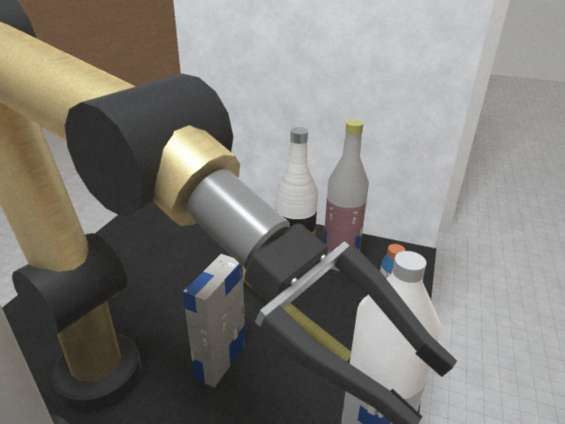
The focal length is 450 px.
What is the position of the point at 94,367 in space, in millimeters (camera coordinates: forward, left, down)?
(625, 262, 215)

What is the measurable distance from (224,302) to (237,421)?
0.547ft

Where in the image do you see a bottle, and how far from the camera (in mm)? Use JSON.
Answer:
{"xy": [347, 193], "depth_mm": 816}

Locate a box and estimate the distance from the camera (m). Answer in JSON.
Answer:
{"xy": [215, 319], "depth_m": 0.621}

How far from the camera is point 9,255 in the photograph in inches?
76.34

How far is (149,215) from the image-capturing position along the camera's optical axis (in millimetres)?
1077

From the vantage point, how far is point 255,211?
32.5 centimetres

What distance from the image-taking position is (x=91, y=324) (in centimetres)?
59.1

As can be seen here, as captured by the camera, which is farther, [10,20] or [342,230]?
[342,230]

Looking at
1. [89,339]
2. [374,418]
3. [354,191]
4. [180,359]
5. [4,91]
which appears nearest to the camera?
[4,91]

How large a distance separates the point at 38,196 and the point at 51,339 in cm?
34.9

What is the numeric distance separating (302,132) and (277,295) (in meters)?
0.47

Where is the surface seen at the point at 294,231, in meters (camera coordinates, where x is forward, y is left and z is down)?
(0.334, -0.009, 0.015)

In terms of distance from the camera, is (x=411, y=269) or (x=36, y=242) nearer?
(x=411, y=269)

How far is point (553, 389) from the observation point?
1.42m

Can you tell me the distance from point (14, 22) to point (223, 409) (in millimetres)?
545

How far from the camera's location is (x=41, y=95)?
1.253ft

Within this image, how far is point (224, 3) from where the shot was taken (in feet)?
3.62

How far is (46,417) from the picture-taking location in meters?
0.41
